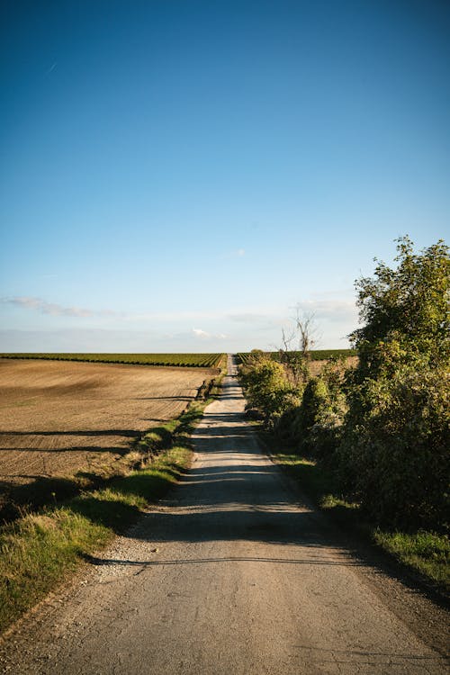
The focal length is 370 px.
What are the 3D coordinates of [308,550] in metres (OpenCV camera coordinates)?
(1.88, 4.80, 8.23)

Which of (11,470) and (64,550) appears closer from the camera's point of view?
(64,550)

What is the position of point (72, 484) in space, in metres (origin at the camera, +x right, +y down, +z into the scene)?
(-6.36, 6.14, 15.23)

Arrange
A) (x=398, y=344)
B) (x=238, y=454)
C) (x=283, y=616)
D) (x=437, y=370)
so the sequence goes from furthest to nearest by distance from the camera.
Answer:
(x=238, y=454) > (x=398, y=344) > (x=437, y=370) > (x=283, y=616)

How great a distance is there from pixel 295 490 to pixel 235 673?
9.83m

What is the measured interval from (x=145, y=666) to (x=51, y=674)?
115cm

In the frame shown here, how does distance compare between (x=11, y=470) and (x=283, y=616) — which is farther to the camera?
(x=11, y=470)

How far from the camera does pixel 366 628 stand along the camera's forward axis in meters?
5.26

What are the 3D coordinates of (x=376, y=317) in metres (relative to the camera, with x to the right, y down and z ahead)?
(6.11, -0.82, 14.73)

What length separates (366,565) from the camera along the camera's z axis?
7406 millimetres

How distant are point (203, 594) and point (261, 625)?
133 cm

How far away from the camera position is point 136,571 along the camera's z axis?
727 cm

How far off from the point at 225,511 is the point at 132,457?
31.4 feet

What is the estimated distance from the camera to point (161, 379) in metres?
78.4

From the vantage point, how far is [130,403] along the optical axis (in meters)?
45.7

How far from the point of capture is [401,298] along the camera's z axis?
14.5 meters

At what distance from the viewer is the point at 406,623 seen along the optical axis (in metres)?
5.38

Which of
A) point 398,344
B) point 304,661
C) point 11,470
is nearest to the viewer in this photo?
point 304,661

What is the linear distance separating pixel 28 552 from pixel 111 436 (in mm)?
18574

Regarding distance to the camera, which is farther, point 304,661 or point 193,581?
point 193,581

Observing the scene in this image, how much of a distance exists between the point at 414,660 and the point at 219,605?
2816mm

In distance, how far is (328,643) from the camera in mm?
4910

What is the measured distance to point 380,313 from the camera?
14641 mm
